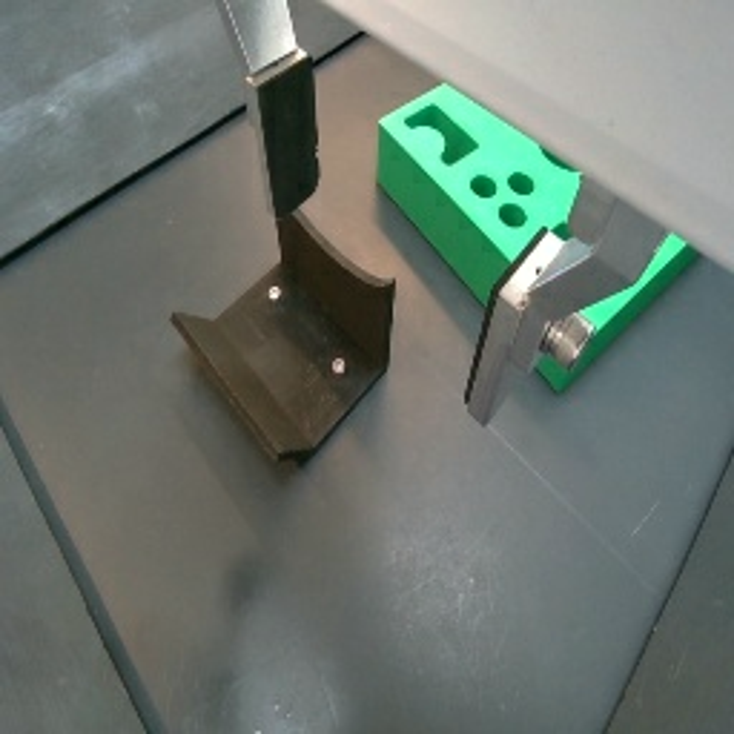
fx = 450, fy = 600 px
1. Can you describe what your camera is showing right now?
Two gripper fingers are above a dark gray surface holding a black bracket-like cradle and a green block with cutouts.
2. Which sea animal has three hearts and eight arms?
An octopus
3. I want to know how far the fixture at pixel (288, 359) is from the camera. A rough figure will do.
about 338 millimeters
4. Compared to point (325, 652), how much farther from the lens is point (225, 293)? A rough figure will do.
about 116 millimeters
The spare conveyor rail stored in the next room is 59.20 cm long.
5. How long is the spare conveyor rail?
59.20 cm
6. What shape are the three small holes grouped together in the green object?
Round
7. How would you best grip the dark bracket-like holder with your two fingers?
Pinch its upright wall
